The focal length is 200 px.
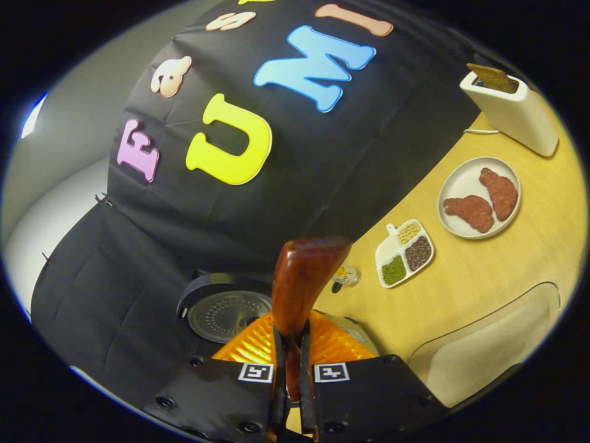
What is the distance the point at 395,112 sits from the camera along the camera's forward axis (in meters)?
0.492

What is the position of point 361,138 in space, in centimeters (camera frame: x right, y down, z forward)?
(22.0, -31.3, 57.6)

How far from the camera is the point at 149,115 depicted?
0.611 metres

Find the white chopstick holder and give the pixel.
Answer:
(512, 111)

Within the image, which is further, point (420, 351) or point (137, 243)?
point (137, 243)

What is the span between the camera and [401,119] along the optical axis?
50.2 centimetres

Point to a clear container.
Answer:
[482,354]

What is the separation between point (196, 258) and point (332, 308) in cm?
80.0

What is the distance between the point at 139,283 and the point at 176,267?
31.5cm

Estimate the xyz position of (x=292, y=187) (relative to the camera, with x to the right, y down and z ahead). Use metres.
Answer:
(-0.008, -0.137, 0.709)

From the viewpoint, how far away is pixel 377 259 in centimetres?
52.0

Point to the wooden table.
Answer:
(487, 270)

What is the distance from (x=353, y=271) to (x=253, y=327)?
502 millimetres

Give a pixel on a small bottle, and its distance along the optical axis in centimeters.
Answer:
(348,277), 54.2 centimeters

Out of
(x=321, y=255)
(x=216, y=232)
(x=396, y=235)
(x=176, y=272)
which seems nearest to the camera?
(x=321, y=255)

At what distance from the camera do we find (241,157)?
2.160 feet

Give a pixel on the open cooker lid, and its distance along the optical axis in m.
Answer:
[227,314], 0.354 m

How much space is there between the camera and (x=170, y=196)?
82.1 cm

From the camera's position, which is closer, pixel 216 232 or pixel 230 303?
pixel 230 303

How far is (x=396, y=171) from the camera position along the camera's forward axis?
2.010ft

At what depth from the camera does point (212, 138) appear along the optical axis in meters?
0.644

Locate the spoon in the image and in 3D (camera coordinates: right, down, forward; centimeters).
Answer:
[304, 280], at (0.4, 3.0, 8.6)

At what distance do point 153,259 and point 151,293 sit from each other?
25.4 centimetres
